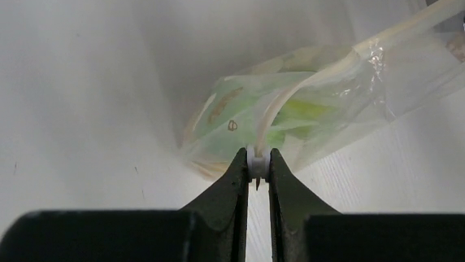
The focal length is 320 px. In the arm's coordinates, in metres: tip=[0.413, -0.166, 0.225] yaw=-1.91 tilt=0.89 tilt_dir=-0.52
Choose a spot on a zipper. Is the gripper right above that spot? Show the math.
Zipper: at (423, 16)
Where the gripper would land: (222, 131)
Error right in the image ~ 0.104 m
Error up in the image ~ 0.076 m
Image right, in the arm's axes = (cos(yaw), sin(yaw)) = (cos(-1.91), sin(-1.91)) = (-0.333, -0.943)
Image up, in the arm's axes = (-sin(yaw), cos(yaw)) = (0.943, -0.333)
Move = error right * image right + error up * image up = 0.104 * (-0.333, -0.943) + 0.076 * (0.943, -0.333) = (0.037, -0.123) m
New position = tip + move = (0.413, -0.166) + (0.037, -0.123) = (0.450, -0.289) m
Distance to move = sqrt(0.037**2 + (-0.123)**2) = 0.128 m
Lined up (within 0.02 m)? 0.128 >= 0.02, so no
